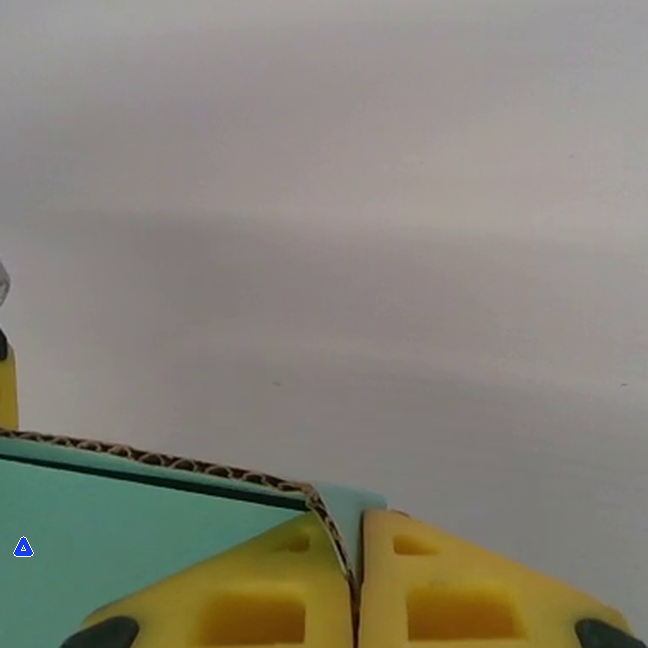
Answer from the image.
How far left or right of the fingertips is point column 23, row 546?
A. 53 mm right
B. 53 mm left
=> B
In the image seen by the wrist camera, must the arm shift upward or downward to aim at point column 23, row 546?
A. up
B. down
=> B
